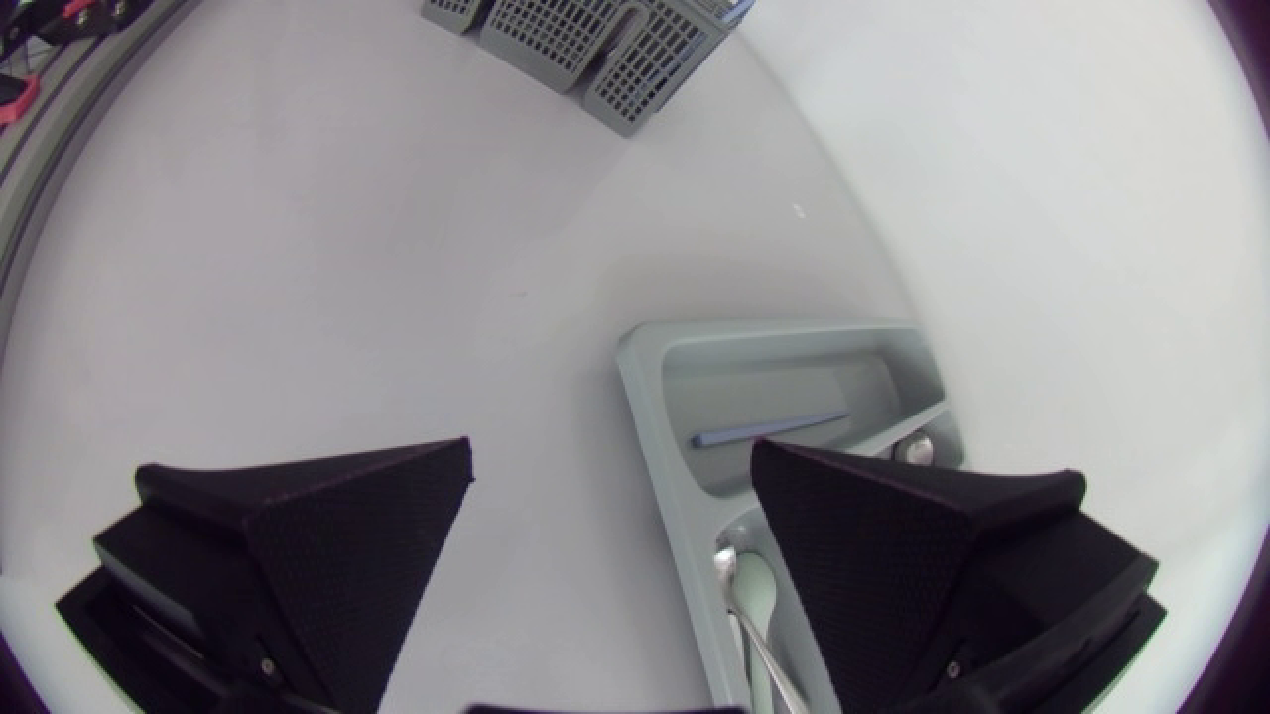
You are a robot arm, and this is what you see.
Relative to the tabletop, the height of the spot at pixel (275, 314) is 0 inches.
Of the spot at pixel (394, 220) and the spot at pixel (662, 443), the spot at pixel (662, 443) is higher.
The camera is 7 inches above the tabletop.
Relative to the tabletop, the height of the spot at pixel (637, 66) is 2 inches.
